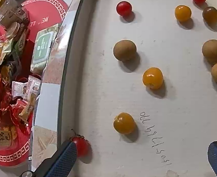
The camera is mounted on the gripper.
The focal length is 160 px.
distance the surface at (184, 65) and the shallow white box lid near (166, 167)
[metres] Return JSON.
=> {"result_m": 0.114}
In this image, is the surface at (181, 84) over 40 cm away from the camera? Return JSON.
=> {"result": false}
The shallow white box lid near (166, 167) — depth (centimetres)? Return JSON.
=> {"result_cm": 14.2}
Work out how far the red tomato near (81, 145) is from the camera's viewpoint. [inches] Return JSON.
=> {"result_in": 6.4}
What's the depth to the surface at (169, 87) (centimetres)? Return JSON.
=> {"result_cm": 16.0}
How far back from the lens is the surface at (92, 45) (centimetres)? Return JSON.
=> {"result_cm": 20.7}
